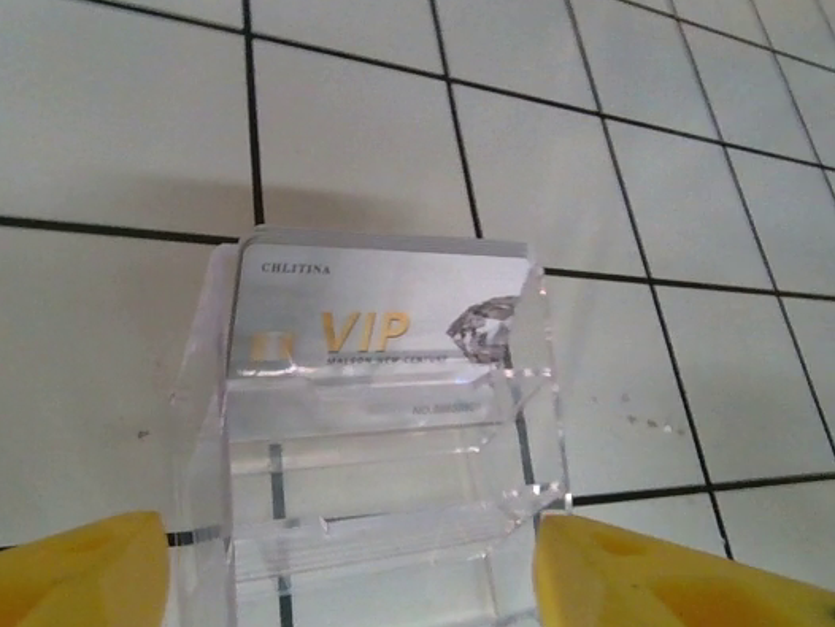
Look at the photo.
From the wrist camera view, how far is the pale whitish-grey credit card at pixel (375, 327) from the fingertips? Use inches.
3.3 in
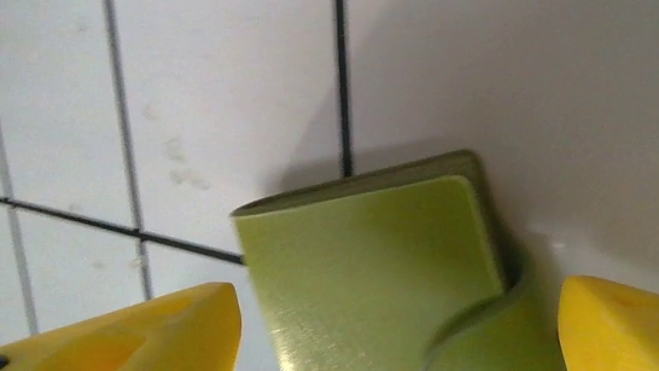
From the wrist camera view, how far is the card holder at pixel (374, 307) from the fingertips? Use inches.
0.9 in
